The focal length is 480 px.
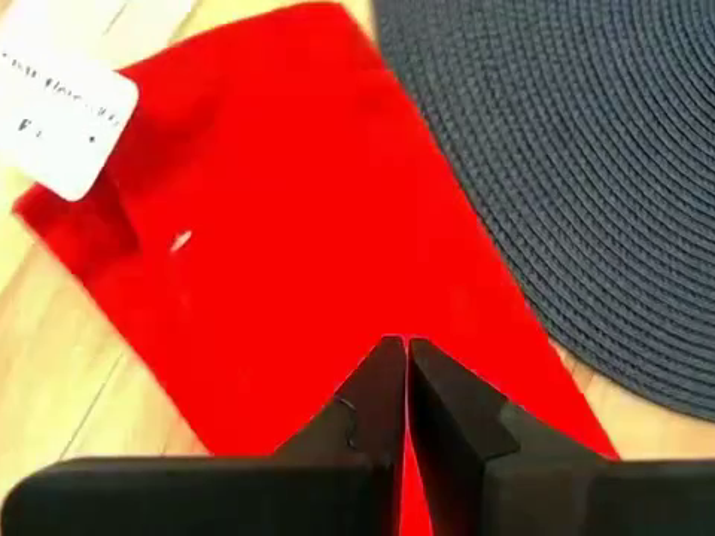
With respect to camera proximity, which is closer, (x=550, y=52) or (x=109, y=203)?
(x=109, y=203)

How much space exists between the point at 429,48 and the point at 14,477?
0.20 m

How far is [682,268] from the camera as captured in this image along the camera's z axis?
20.2 cm

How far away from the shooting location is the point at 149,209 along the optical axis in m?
0.15

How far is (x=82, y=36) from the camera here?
6.34 inches

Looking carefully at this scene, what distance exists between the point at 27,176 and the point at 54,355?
0.06 metres

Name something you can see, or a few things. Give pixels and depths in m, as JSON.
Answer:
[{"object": "white paper tag", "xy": [64, 116], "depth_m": 0.154}]

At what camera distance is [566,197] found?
0.630 feet

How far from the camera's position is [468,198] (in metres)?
0.18

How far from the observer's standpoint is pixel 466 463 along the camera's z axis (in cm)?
6.3

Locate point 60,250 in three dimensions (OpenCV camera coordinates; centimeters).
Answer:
(-9.2, -0.5, 14.9)

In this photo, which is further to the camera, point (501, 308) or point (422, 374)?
point (501, 308)

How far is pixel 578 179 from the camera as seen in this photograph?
0.19 meters

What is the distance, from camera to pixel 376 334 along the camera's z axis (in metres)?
0.17

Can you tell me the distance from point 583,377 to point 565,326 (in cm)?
2.2

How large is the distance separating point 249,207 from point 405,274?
0.193ft

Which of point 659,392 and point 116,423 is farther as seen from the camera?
point 659,392

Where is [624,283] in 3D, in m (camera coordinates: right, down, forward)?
(0.109, 0.006, 0.195)
